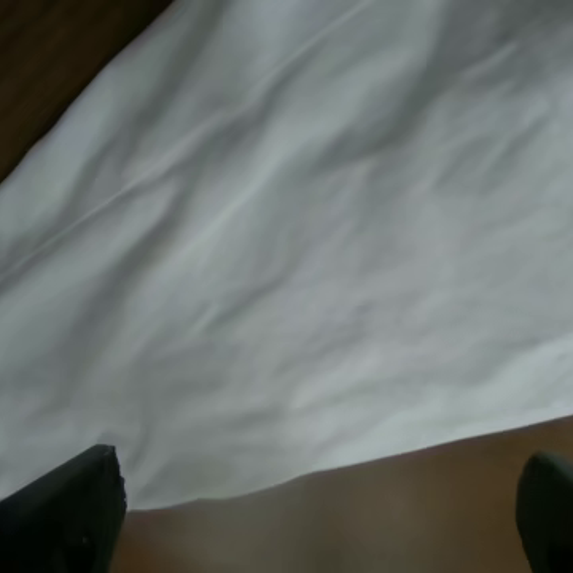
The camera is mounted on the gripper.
- Give the fingertip-relative position of the white fabric near (385, 228), gripper frame.
- Right by 0.9 inches; up by 0.5 inches; forward by 4.0 inches.
